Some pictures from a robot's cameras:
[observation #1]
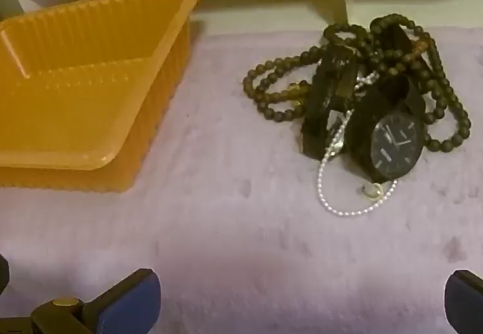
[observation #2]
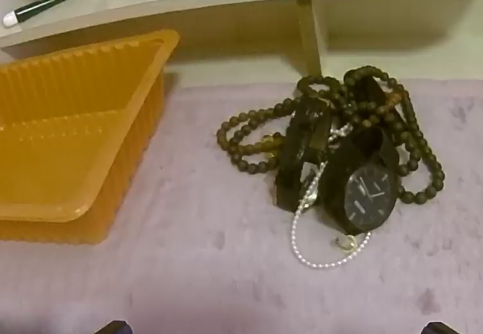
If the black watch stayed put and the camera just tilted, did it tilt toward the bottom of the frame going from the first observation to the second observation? no
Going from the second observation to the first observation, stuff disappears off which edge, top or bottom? top
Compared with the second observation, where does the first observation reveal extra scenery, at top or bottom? bottom
